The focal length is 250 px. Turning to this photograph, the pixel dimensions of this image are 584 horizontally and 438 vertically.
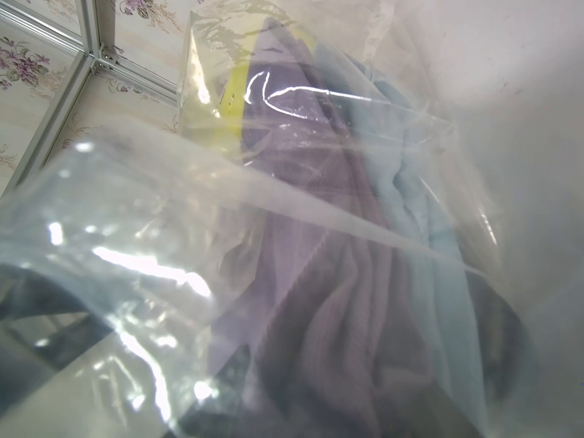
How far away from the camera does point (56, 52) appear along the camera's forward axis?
0.664 metres

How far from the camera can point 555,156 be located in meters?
0.103

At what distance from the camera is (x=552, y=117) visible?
0.108 m

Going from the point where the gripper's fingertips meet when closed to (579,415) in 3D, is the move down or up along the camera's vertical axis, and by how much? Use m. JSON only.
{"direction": "down", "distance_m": 0.020}

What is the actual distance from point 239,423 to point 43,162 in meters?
0.766

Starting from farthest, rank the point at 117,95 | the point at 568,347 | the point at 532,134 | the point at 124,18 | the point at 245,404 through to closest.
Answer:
the point at 117,95 > the point at 124,18 > the point at 532,134 > the point at 568,347 > the point at 245,404

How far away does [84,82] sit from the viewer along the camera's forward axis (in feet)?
2.197

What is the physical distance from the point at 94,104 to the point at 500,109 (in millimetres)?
856

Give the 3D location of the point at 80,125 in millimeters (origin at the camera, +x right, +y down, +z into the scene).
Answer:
(-511, -213, 662)

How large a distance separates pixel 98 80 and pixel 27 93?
0.138 meters

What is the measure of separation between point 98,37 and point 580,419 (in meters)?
0.922

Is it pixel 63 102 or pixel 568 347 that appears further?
pixel 63 102

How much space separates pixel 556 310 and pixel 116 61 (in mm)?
929

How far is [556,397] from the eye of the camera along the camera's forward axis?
8.9 centimetres

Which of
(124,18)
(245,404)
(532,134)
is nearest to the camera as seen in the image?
(245,404)

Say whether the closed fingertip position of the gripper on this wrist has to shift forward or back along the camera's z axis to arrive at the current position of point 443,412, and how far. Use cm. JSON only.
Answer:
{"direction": "back", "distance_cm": 3.5}

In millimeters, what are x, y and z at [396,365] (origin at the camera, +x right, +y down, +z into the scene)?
(34, 44, 75)

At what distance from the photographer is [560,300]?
93 mm

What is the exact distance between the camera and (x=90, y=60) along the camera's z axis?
67.2 cm

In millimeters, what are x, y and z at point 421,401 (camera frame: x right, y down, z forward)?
(38, 49, 68)

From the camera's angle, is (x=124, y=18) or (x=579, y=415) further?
(x=124, y=18)

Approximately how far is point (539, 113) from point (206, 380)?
183 millimetres

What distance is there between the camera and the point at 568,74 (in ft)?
0.347

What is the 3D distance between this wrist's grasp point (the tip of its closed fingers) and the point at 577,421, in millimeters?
102

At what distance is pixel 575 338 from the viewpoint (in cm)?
8.7

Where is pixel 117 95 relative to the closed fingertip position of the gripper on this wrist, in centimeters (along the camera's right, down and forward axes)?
(-47.2, -35.8, 61.7)
